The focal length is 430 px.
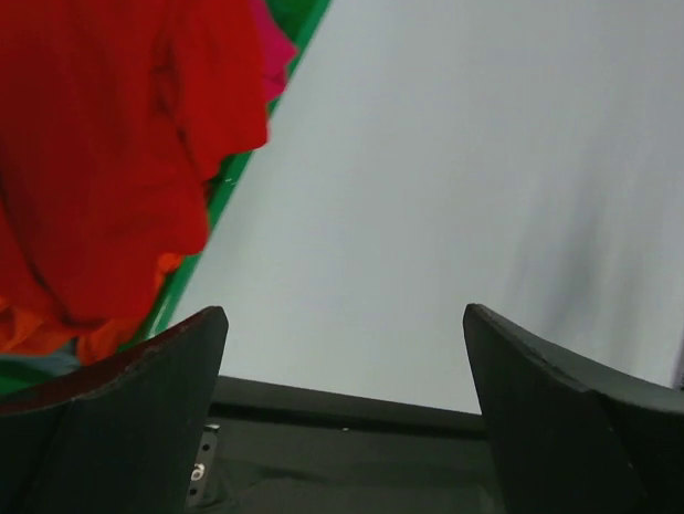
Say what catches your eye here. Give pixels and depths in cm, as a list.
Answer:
- grey-blue t-shirt [60, 357]: 28.9 cm
- magenta-pink t-shirt [274, 41]: 28.1 cm

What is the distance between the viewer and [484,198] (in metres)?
0.521

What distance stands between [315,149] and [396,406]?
11.57 inches

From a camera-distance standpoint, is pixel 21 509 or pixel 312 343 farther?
pixel 312 343

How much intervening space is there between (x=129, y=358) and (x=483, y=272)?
1.601 ft

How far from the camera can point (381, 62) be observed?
439 millimetres

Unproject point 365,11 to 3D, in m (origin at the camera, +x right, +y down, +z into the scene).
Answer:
(0.023, -0.244, 0.426)

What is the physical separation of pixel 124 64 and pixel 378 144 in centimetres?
27.0

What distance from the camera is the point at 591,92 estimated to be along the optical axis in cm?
60.3

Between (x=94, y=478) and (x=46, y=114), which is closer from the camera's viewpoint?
(x=94, y=478)

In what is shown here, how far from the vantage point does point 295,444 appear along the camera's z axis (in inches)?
16.62

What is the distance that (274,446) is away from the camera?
16.23 inches

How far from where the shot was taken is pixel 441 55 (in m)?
0.473

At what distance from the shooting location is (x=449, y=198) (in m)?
0.495

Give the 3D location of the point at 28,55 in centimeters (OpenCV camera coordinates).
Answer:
(-14.9, -9.5, 20.4)

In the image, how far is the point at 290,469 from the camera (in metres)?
0.419

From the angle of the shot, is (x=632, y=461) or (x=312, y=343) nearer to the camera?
(x=632, y=461)

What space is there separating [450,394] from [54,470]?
20.00 inches
